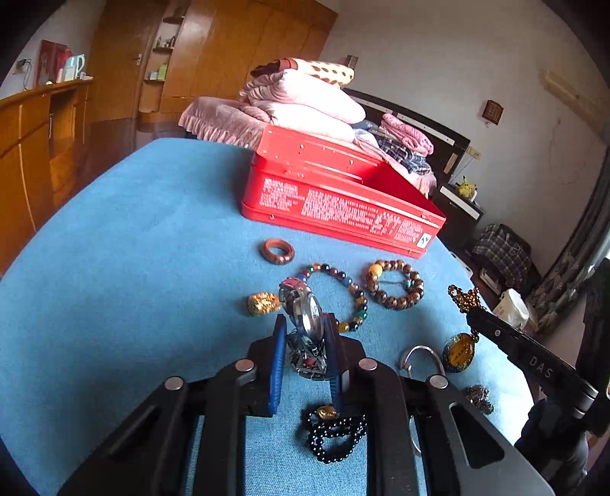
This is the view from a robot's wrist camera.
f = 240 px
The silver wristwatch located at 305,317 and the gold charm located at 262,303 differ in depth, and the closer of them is the silver wristwatch.
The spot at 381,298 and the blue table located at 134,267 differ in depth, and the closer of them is the blue table located at 134,267.
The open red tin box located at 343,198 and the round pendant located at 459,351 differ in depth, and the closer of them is the round pendant.
